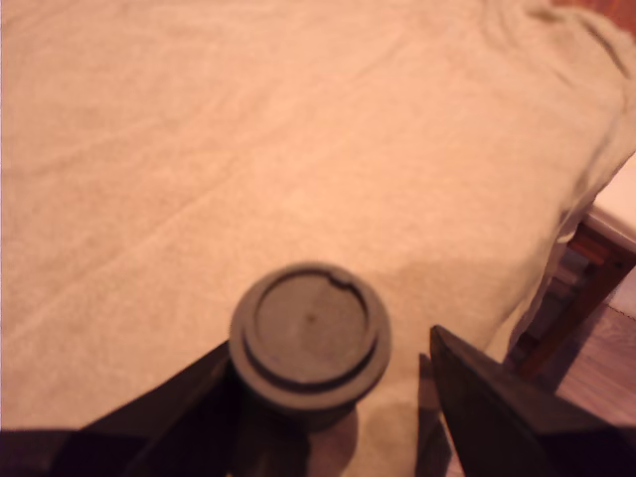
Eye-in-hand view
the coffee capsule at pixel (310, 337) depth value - 3.7 in
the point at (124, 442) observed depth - 2.6 in
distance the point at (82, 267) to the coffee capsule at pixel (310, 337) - 3.8 in
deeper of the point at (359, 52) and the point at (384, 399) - the point at (359, 52)
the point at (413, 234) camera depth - 6.6 in
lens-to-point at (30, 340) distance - 5.2 in
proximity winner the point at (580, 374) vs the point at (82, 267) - the point at (82, 267)
